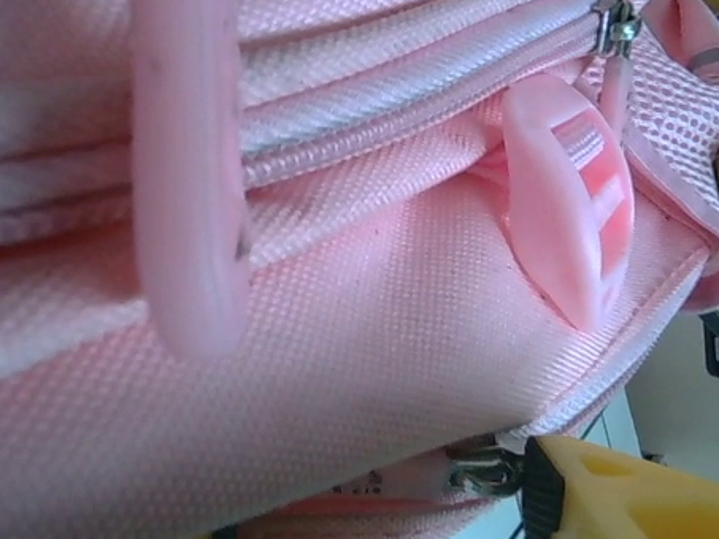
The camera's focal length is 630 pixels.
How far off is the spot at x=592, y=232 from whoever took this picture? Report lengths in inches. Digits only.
4.0
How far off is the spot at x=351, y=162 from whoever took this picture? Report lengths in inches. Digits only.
3.2
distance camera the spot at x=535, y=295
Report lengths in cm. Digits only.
10.4
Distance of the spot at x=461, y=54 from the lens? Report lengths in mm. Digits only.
89
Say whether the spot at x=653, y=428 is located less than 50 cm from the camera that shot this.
No
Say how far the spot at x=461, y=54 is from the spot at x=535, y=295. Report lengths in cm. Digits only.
4.1
